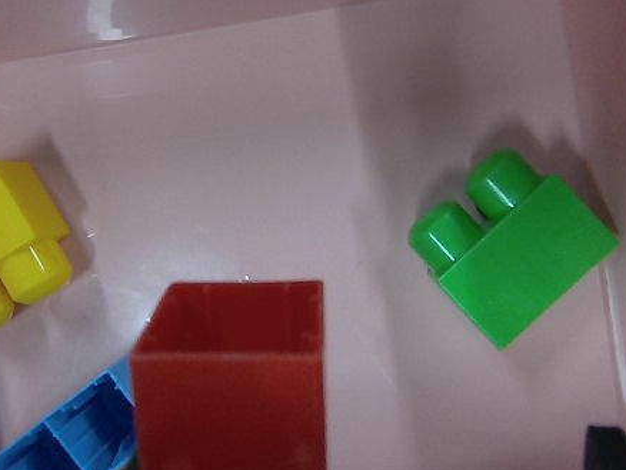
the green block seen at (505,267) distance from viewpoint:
0.26 m
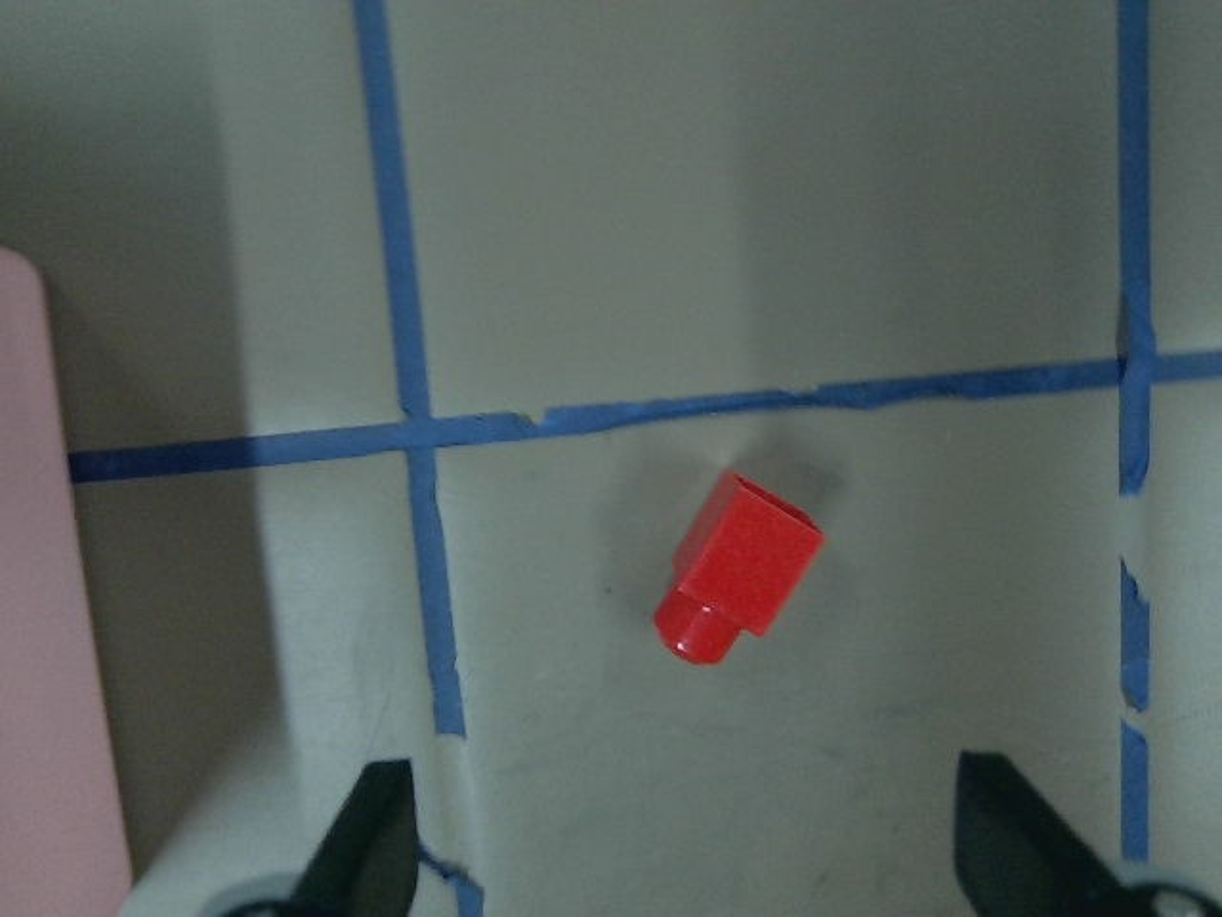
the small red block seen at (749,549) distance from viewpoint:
0.27 m
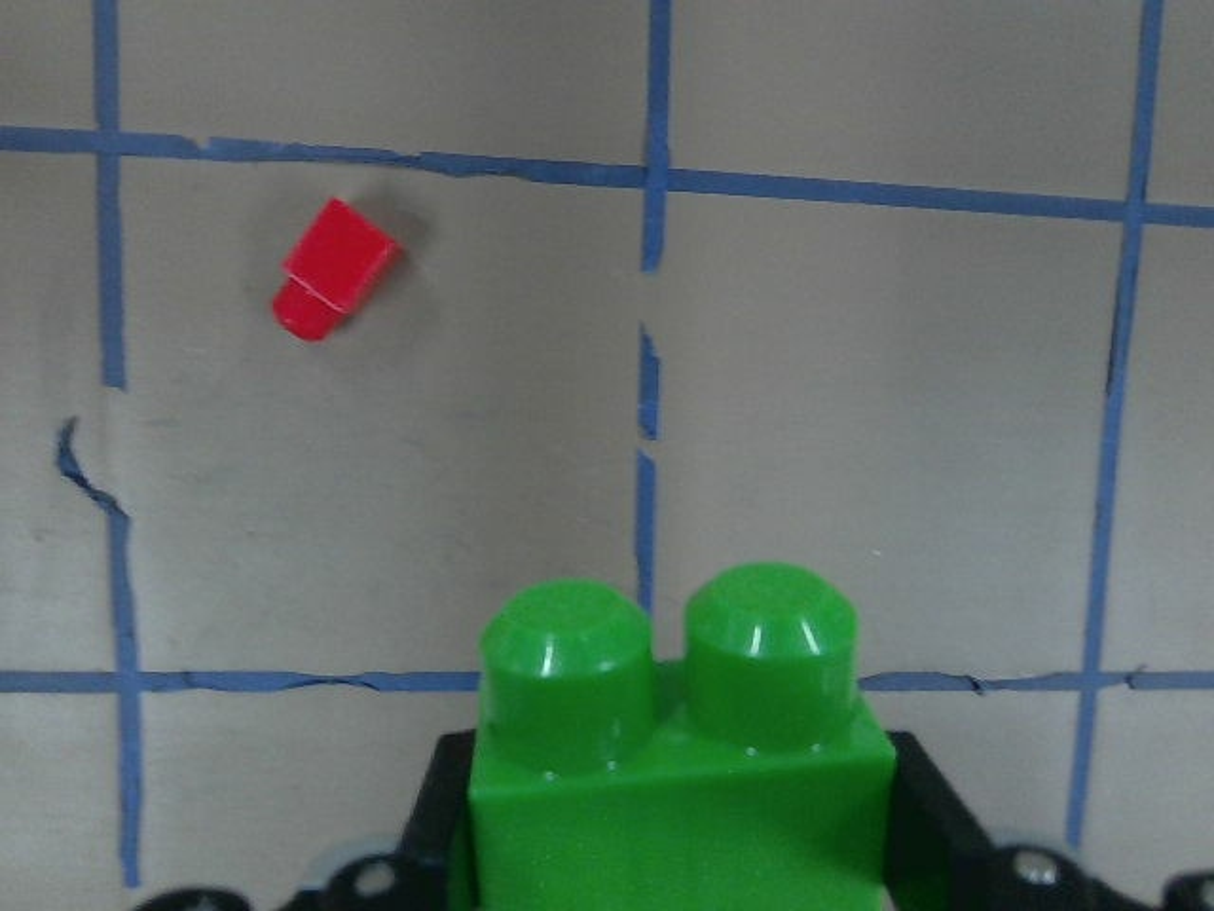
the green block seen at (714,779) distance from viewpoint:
0.13 m
